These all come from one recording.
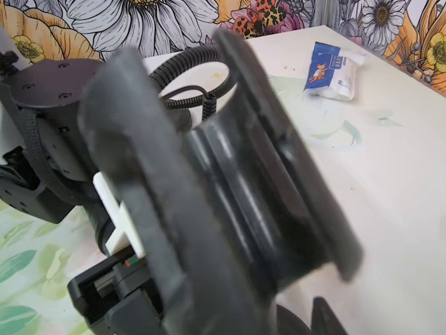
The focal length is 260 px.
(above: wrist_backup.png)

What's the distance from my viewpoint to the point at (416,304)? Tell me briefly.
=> Approximately 204 millimeters.
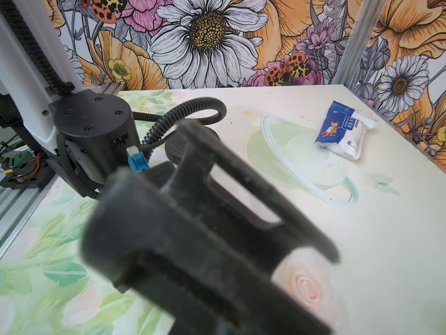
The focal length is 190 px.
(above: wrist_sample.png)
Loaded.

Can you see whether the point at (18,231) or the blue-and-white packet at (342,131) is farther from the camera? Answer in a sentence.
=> The more distant is the blue-and-white packet at (342,131).
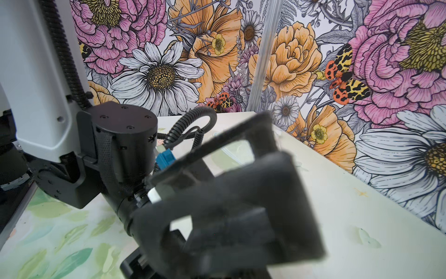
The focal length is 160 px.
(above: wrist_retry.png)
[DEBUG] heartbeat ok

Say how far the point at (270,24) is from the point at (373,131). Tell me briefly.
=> approx 518 millimeters
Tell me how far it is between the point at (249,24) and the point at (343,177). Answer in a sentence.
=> I'd say 603 millimeters.
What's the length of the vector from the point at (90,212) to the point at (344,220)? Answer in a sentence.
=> My estimate is 464 millimeters.
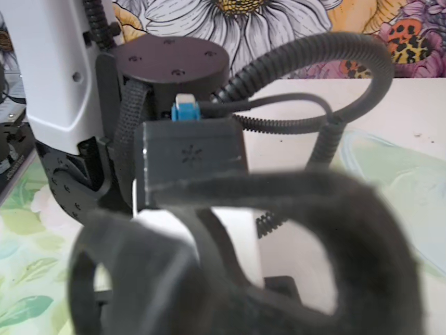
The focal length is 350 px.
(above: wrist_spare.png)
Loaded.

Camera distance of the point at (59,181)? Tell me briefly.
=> 247 millimeters.
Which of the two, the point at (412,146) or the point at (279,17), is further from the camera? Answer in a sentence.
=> That would be the point at (279,17).
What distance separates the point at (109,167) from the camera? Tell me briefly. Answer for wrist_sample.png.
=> 178 millimeters or so.
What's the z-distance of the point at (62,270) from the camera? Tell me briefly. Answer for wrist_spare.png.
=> Somewhere near 304 millimeters.
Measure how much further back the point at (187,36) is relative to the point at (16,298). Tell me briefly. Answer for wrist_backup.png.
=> 382 millimeters farther.
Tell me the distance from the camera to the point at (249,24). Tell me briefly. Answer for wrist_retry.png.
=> Roughly 619 millimeters.
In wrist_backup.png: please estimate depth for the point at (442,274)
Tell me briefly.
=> Depth: 215 millimeters.
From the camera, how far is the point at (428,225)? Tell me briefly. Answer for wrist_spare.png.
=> Roughly 355 millimeters.
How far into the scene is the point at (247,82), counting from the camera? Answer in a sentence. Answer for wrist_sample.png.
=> The depth is 622 millimeters.
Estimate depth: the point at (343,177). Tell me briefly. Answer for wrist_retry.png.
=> Maybe 421 millimeters.
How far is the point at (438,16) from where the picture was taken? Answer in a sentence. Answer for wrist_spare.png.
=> It's about 614 millimeters away.
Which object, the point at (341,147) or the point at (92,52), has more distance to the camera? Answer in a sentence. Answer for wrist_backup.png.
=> The point at (92,52), it's more distant.
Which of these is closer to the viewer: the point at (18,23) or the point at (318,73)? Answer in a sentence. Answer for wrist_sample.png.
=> The point at (18,23) is nearer.
